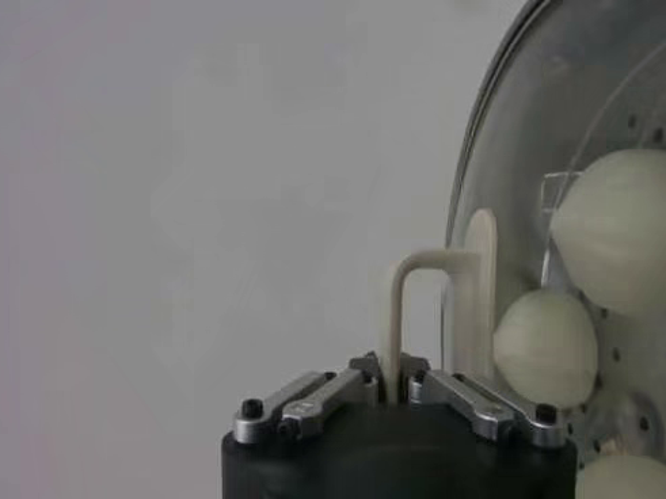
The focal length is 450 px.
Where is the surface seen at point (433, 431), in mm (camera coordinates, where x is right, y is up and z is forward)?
(35, -63, 151)

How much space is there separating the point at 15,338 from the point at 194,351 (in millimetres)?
183

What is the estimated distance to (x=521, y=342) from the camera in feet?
0.869

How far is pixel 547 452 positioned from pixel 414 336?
33.9cm

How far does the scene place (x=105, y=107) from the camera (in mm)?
489

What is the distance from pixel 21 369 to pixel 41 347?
0.030 metres

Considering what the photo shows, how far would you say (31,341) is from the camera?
484 millimetres

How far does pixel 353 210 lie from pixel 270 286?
0.119 meters

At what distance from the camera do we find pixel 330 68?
48.9 centimetres

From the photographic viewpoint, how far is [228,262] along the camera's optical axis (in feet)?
1.579

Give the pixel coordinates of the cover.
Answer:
(531, 204)

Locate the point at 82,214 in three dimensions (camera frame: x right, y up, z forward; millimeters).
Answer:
(-260, 36, 485)

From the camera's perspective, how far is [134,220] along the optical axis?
0.484 meters

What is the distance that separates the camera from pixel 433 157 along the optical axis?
48.4 centimetres

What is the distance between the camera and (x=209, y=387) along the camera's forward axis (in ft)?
1.563
